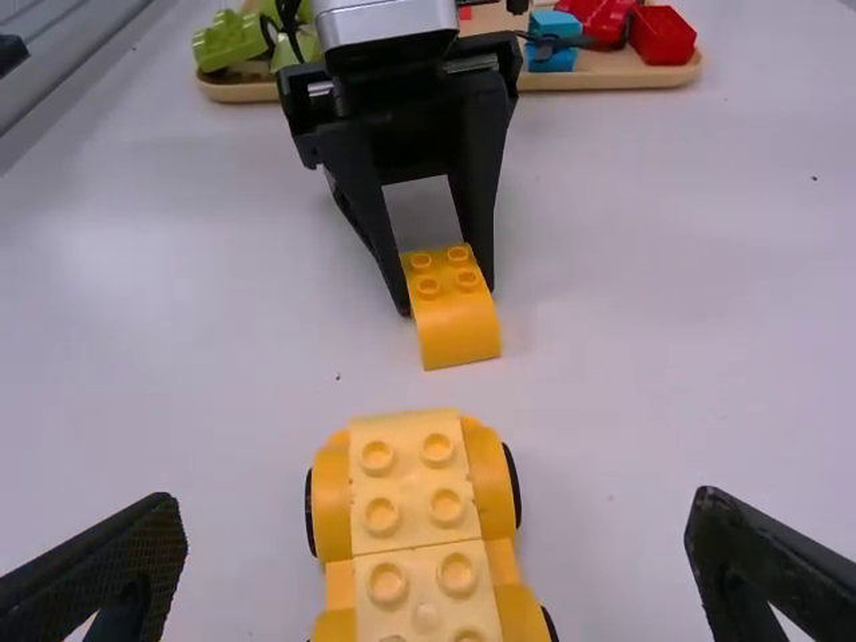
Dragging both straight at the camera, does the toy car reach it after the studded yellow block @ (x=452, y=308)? No.
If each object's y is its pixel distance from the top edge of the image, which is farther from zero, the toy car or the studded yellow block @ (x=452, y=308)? The toy car.
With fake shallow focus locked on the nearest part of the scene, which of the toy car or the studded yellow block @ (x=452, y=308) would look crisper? The toy car.
